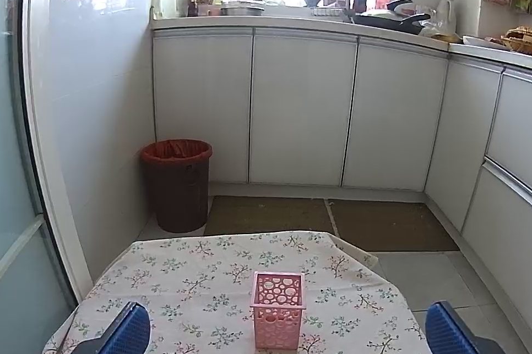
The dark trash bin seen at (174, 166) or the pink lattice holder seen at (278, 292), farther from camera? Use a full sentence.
Between the dark trash bin seen at (174, 166) and the pink lattice holder seen at (278, 292), the greater distance from the camera belongs to the dark trash bin.
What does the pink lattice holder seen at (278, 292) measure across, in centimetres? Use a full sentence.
Edge to edge, the pink lattice holder seen at (278, 292) spans 7.1 cm.
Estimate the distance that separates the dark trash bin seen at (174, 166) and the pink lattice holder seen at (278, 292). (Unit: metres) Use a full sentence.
The segment joining the dark trash bin seen at (174, 166) and the pink lattice holder seen at (278, 292) has a length of 0.749 m.
